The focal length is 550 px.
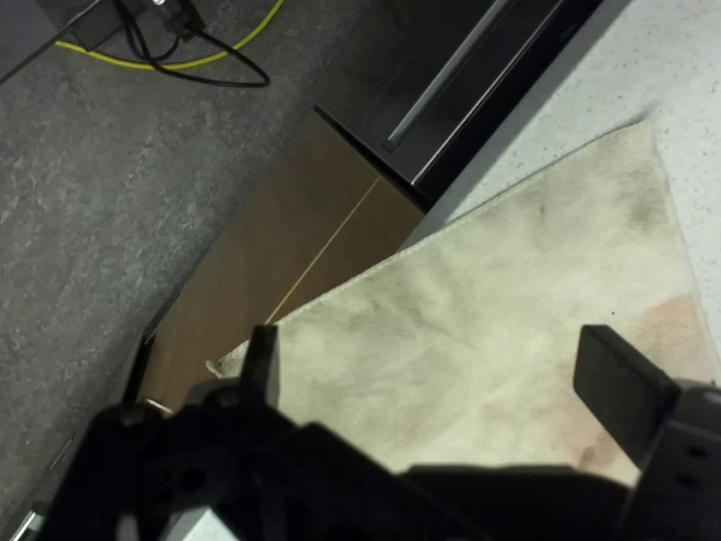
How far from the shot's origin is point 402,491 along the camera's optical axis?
0.269 feet

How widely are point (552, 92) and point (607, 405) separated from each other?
21.8 centimetres

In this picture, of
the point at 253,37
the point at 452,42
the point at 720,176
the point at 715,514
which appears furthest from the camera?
the point at 253,37

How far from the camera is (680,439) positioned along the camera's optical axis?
9.9 centimetres

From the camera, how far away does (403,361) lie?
35.8cm

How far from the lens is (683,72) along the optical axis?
0.320 meters

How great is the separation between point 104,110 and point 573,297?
3.396ft

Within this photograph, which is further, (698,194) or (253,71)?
(253,71)

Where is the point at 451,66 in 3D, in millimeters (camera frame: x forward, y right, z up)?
(456, 73, 166)

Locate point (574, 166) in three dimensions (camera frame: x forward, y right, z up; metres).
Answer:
(0.328, 0.122, 0.060)

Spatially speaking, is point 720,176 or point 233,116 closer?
point 720,176

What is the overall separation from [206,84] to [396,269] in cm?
92.4

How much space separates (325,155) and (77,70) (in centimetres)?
63.9

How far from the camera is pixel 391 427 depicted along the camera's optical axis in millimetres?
377

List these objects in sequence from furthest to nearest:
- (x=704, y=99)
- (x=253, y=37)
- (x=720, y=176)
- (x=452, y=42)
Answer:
(x=253, y=37), (x=452, y=42), (x=720, y=176), (x=704, y=99)

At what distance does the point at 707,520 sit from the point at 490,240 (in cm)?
26.6

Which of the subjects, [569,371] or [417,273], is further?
[569,371]

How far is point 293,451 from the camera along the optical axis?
0.091 m

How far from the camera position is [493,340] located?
36.4 cm

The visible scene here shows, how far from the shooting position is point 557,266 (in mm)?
352

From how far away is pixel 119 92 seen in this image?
1080mm

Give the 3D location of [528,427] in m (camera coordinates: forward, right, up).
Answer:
(0.399, 0.118, -0.111)

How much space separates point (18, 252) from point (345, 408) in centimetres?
108.8
